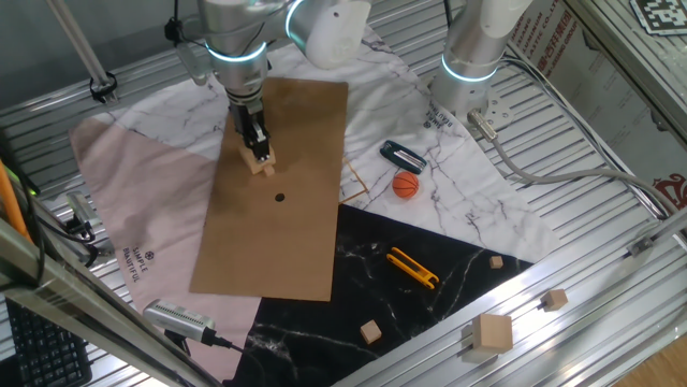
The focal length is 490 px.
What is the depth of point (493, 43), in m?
0.99
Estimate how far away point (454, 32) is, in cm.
102.0
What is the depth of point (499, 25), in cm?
94.1
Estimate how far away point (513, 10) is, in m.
0.92
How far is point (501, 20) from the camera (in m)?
0.93
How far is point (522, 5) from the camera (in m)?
0.92
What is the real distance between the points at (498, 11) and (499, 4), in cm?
1.6
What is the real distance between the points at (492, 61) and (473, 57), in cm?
4.7
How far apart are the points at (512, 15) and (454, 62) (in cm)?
16.3
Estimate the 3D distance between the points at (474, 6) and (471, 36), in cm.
6.7
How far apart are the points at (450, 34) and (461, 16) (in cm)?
5.6
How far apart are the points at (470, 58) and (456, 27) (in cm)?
7.0
